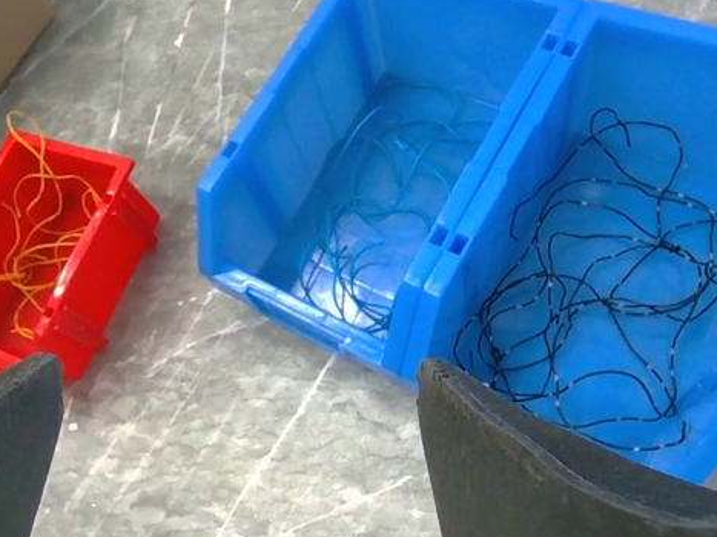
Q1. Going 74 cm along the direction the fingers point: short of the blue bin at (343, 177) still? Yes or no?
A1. No

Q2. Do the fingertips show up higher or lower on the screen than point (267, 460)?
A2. Higher

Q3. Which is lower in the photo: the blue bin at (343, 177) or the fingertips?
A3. The fingertips

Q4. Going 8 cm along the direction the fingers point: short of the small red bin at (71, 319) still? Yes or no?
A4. Yes

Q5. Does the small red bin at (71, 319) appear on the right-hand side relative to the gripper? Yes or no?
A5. No

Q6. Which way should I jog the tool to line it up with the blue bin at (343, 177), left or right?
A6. Right

